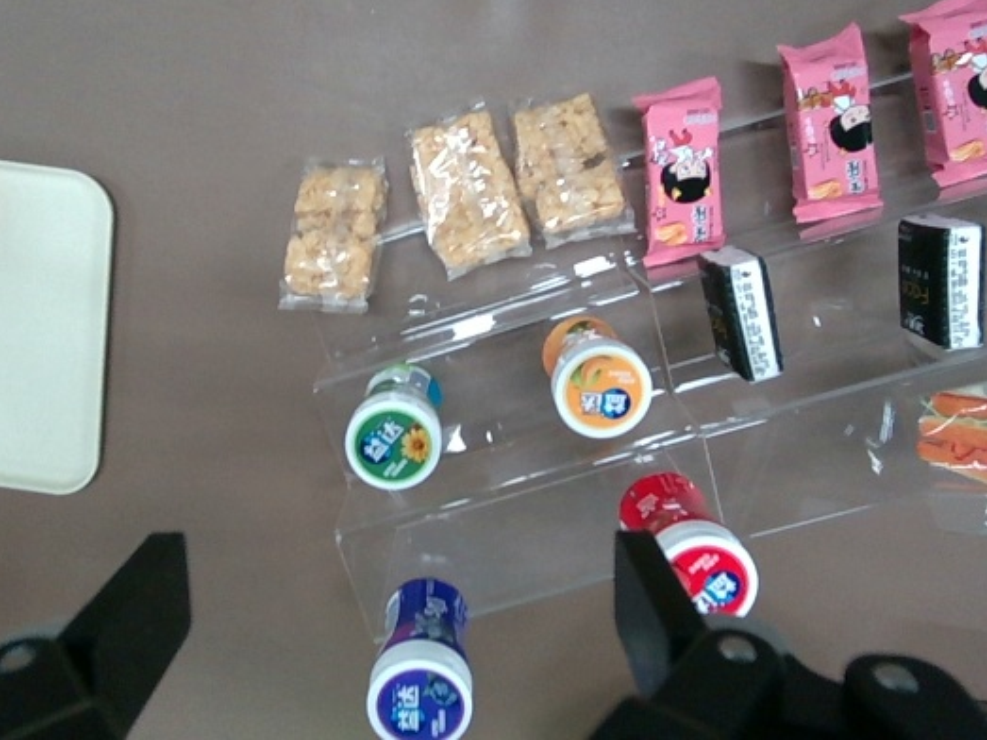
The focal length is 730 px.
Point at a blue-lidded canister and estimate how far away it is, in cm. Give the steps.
Location: (423, 674)
Edge pixels: (376, 658), (467, 658)
Span in pixels = 467 - 376 = 91 px
Physical span ≈ 4.9 cm
Depth = focal length · physical span / span in pixels = 730 · 4.9 / 91 = 39.3 cm
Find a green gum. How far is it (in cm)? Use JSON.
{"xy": [393, 435], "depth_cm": 41.6}
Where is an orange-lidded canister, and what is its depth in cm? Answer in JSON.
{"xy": [601, 378], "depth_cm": 41.3}
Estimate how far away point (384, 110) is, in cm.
55.4
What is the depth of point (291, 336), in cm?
58.2
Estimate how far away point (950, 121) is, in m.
0.49
